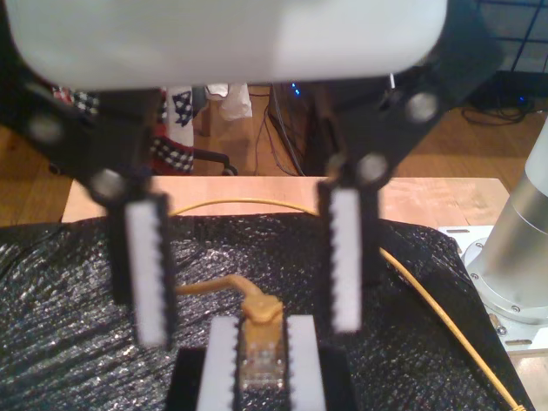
| depth of point (x=505, y=384) | 43.7 centimetres. |
| point (x=85, y=391)-point (x=180, y=118) closer to camera | Point (x=85, y=391). |
| point (x=303, y=346) to point (x=85, y=391) straight line | 32.8 centimetres. |
| point (x=418, y=195) observed depth | 73.0 centimetres. |
